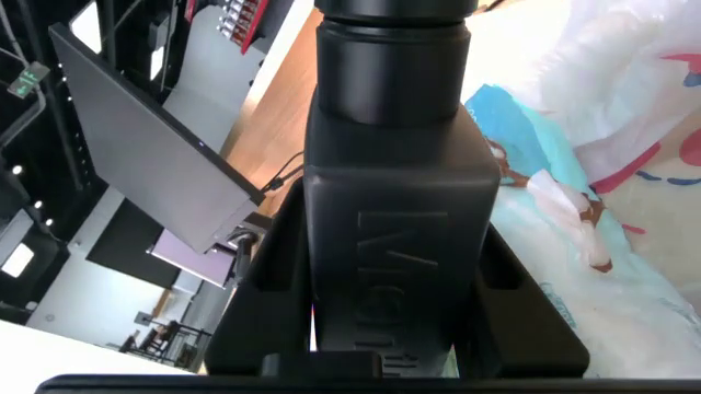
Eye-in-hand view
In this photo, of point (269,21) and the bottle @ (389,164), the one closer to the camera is the bottle @ (389,164).
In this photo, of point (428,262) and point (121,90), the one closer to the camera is point (428,262).
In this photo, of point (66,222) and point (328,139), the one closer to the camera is point (328,139).
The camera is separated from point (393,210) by 6.5 cm.
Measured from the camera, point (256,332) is 6.9 cm away.
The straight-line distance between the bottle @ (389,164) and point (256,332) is 4.0 cm.
